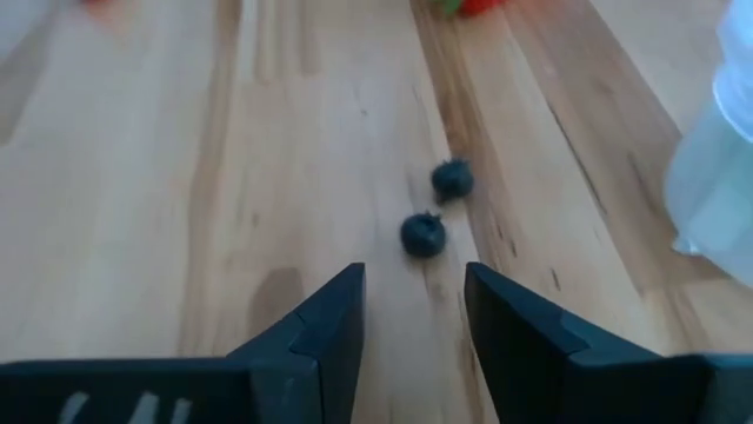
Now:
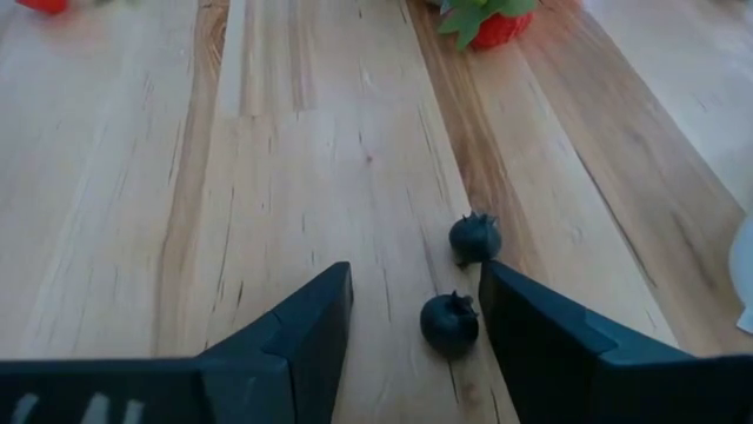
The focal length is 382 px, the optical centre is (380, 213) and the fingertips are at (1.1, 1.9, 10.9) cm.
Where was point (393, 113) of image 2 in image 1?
[386, 74]
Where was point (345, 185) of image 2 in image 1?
[344, 137]
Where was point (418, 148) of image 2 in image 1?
[406, 102]
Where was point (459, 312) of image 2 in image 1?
[432, 227]
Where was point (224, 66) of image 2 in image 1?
[241, 34]
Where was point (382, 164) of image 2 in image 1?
[376, 117]
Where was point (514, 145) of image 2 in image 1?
[491, 95]
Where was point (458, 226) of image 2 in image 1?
[438, 170]
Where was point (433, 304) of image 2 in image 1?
[411, 220]
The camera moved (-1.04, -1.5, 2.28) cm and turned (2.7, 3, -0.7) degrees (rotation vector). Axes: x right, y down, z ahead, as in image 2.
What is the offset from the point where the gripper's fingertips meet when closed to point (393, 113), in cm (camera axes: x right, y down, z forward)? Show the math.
In image 1: (386, 74)
Lens distortion: small
Without the rotation = (386, 74) rotated by (-2.7, -3, 0.7) degrees = (368, 94)
Shift in x = 368 − 393 = -25 px
Pixels from centre = 368 − 380 = -12 px
Depth = (focal length × move right − pixels from centre × move ahead) / shift = (382 × (-1.04) − (-12) × 2.28) / (-25) = (-397.28 − (-27.36)) / (-25) = -369.92 / (-25) = 14.8 cm
Right of the camera = (x − centre x) × depth / focal length = (393 − 380) × 14.8 / 382 = 0.5 cm
Down from the camera = (y − centre y) × depth / focal length = (113 − 213) × 14.8 / 382 = -3.9 cm
Offset = (right, down, depth) − fingertips = (0.5, -3.9, 14.8) − (1.1, 1.9, 10.9) = (-0.6, -5.8, 3.9) cm
Is that point where the fingertips would close? no
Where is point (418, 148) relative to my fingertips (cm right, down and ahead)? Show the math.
In image 1: (406, 102)
Lens distortion: small
Without the rotation = (406, 102) rotated by (-2.7, -3, 0.7) degrees = (387, 122)
Shift in x = 387 − 418 = -31 px
Pixels from centre = 387 − 380 = 7 px
Depth = (focal length × move right − pixels from centre × move ahead) / shift = (382 × (-1.04) − 7 × 2.28) / (-31) = (-397.28 − 15.96) / (-31) = -413.24 / (-31) = 13.3 cm
Right of the camera = (x − centre x) × depth / focal length = (418 − 380) × 13.3 / 382 = 1.3 cm
Down from the camera = (y − centre y) × depth / focal length = (148 − 213) × 13.3 / 382 = -2.3 cm
Offset = (right, down, depth) − fingertips = (1.3, -2.3, 13.3) − (1.1, 1.9, 10.9) = (0.2, -4.2, 2.4) cm
Is that point where the fingertips would close? no
